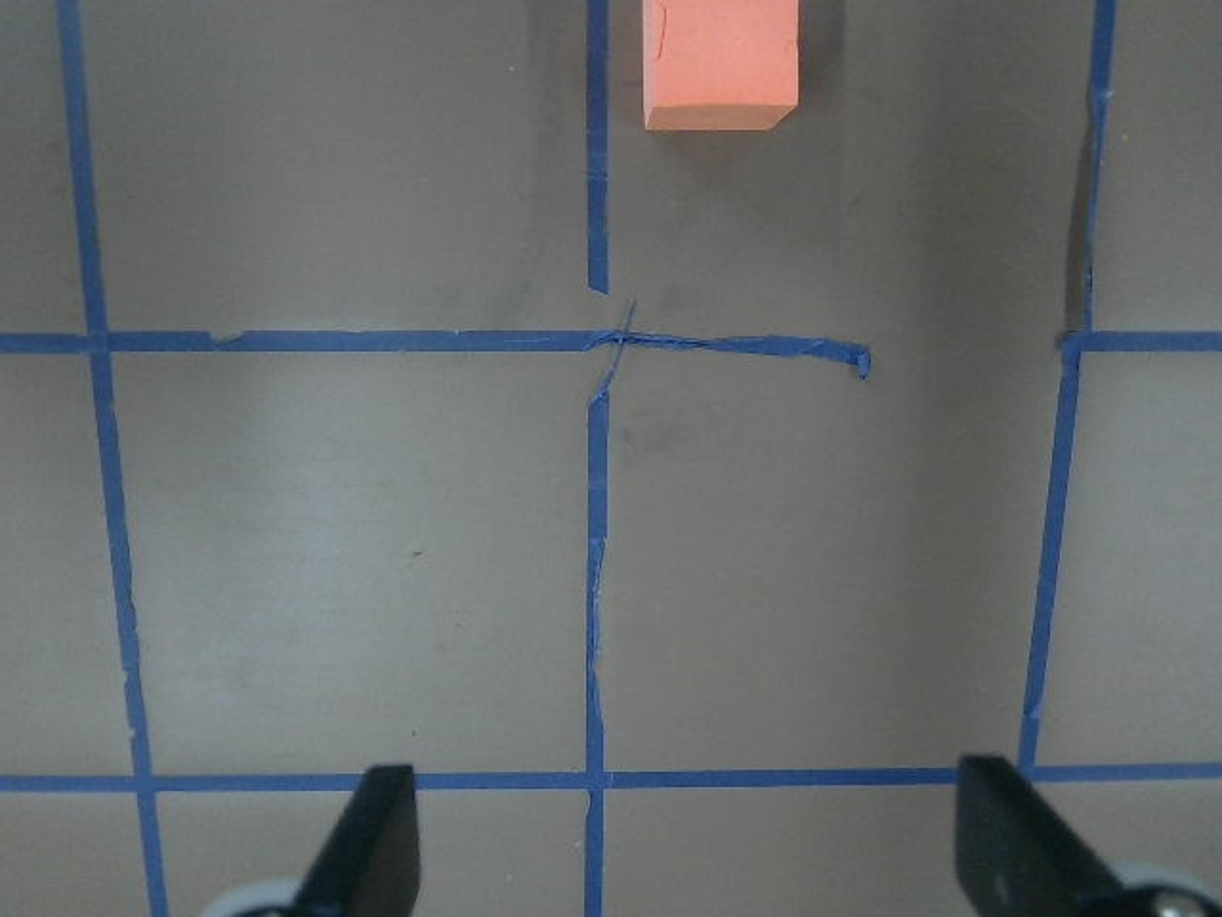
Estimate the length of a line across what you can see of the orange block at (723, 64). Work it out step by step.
Actual span: about 6.2 cm
Edge pixels: (644, 64), (797, 64)
Apparent span = 797 - 644 = 153 px
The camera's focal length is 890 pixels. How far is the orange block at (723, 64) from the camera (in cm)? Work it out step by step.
Distance from the camera = focal length * actual span / apparent span = 890 * 6.2 / 153 = 36.1 cm
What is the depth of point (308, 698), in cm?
47.0
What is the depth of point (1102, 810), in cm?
49.5
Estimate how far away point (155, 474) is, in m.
0.44
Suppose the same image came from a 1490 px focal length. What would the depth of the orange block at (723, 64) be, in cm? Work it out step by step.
Distance from the camera = focal length * actual span / apparent span = 1490 * 6.2 / 153 = 60.4 cm
